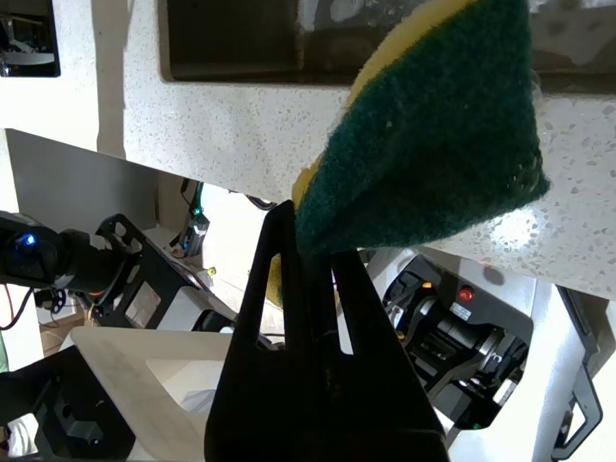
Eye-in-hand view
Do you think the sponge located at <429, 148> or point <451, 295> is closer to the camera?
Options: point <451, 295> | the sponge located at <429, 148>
the sponge located at <429, 148>
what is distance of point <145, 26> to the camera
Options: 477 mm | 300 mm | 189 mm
477 mm
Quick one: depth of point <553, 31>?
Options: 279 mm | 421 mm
421 mm
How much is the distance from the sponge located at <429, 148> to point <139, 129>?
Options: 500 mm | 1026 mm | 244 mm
500 mm
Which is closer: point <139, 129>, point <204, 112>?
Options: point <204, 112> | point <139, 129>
point <204, 112>
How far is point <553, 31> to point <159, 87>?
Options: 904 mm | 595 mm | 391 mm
391 mm
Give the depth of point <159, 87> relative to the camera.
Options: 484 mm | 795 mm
484 mm
